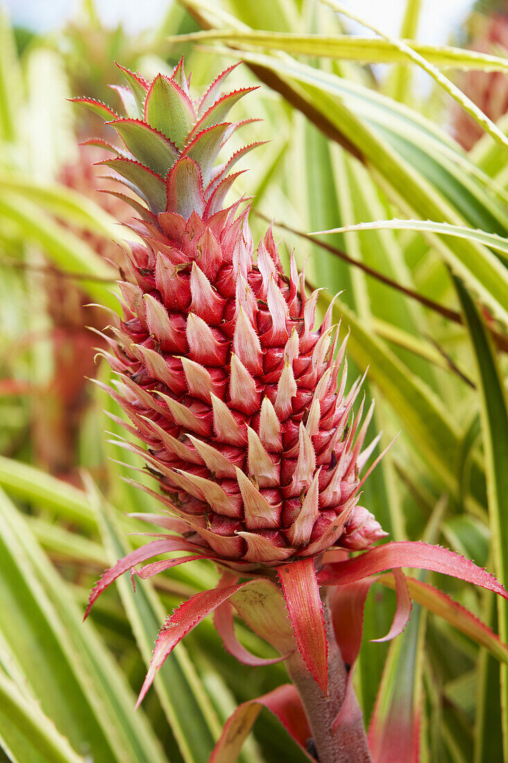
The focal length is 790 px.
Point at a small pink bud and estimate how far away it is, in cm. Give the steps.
Position in the image: (362, 530)
Edge pixels: (350, 548), (372, 514)
Size in the image = √((372 − 350)² + (548 − 514)²) = 40 px
True size ≈ 1.8 cm
Distance = focal length × true size / size in the image = 790 × 1.8 / 40 = 35.5 cm
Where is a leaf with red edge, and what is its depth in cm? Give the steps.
Position in the image: (305, 616)
Edge pixels: (294, 562), (324, 693)
Size in the image = √((324 − 294)² + (693 − 562)²) = 134 px
True size ≈ 5.2 cm
Distance = focal length × true size / size in the image = 790 × 5.2 / 134 = 30.7 cm
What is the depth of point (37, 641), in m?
0.502
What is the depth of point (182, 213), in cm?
33.5
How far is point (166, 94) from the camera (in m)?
0.318
